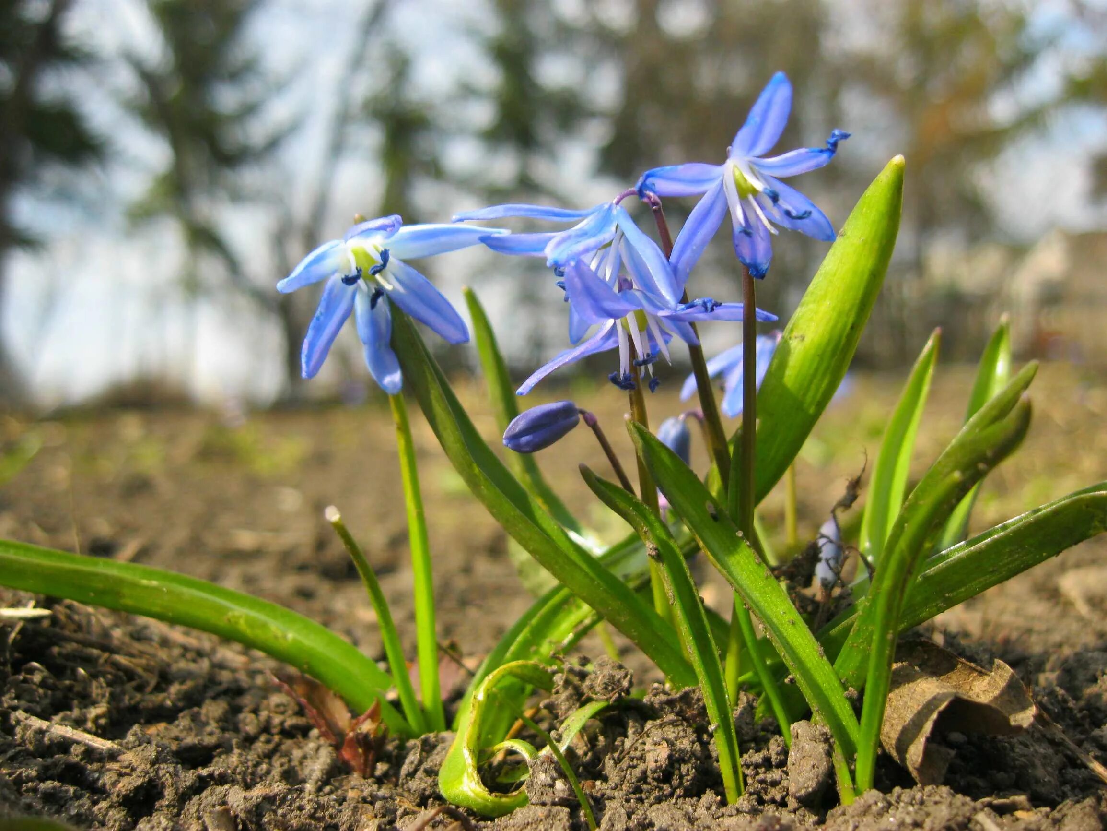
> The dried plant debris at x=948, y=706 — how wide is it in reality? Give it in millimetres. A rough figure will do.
20 mm
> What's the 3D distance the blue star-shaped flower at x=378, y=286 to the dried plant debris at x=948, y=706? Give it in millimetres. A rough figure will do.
105 mm
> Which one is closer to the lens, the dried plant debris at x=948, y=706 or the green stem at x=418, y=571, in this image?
The dried plant debris
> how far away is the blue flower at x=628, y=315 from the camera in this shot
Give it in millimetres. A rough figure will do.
165 mm
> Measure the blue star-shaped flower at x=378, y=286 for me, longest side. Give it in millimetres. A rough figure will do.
36 mm
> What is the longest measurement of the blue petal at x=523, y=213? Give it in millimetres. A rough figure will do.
20 mm
